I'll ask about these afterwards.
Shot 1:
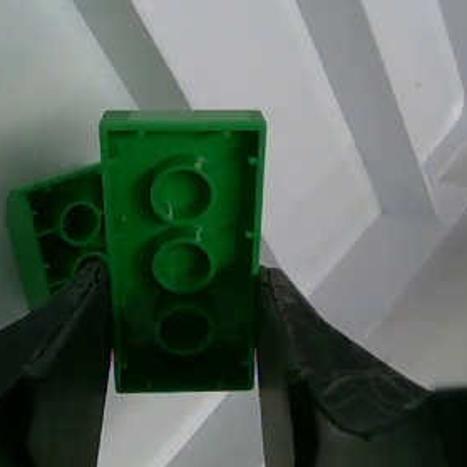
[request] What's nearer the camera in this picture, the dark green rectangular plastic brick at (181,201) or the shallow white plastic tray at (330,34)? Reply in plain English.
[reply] The dark green rectangular plastic brick is closer to the camera.
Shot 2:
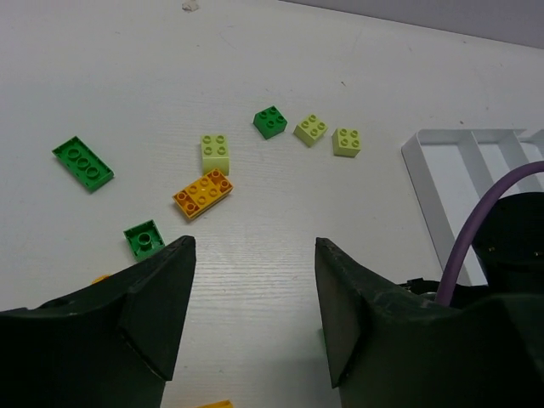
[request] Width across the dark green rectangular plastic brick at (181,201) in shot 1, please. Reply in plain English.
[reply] 3.1 centimetres or so.
